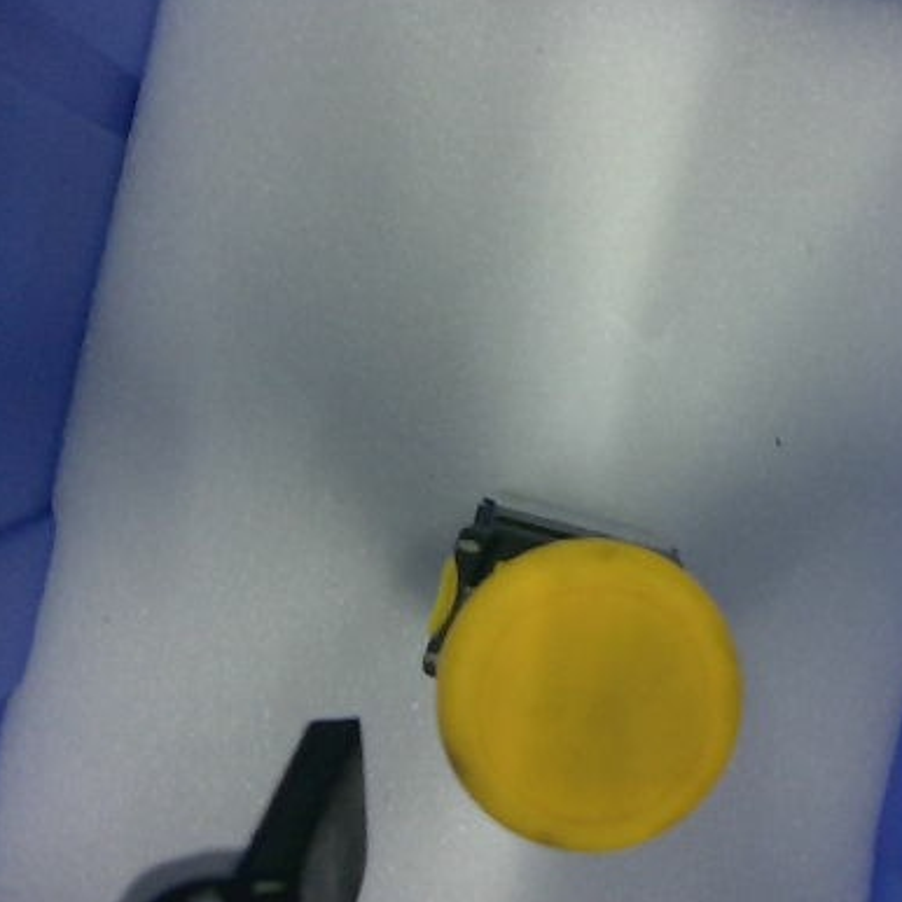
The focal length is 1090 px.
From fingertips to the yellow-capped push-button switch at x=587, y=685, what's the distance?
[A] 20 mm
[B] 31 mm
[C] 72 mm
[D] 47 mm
[B] 31 mm
